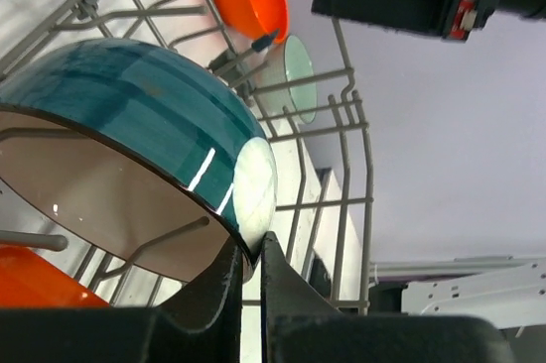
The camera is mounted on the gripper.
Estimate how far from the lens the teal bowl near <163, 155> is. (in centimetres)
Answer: 10.6 centimetres
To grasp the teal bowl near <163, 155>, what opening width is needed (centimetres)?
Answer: 9.3 centimetres
